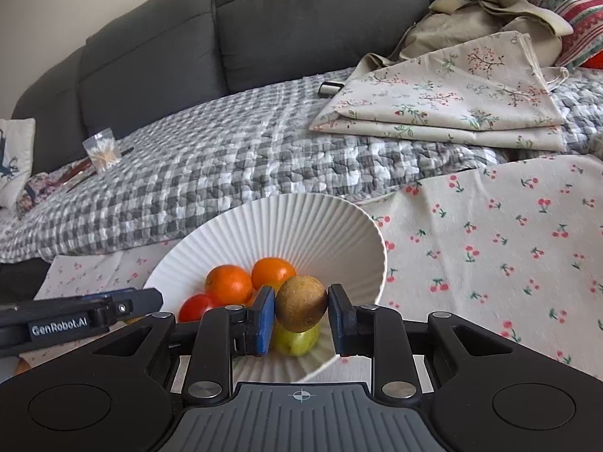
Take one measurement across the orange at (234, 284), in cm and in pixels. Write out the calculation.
Actual span ≈ 3.9 cm
Edge pixels: (204, 284), (252, 284)
Span in the image = 252 - 204 = 48 px
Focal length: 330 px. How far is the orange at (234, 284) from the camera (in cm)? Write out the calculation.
Depth = focal length · actual span / span in the image = 330 · 3.9 / 48 = 26.8 cm
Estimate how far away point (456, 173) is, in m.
0.30
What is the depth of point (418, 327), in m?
0.09
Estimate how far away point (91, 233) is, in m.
0.44
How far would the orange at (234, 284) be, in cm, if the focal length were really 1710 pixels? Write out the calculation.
Depth = focal length · actual span / span in the image = 1710 · 3.9 / 48 = 138.9 cm
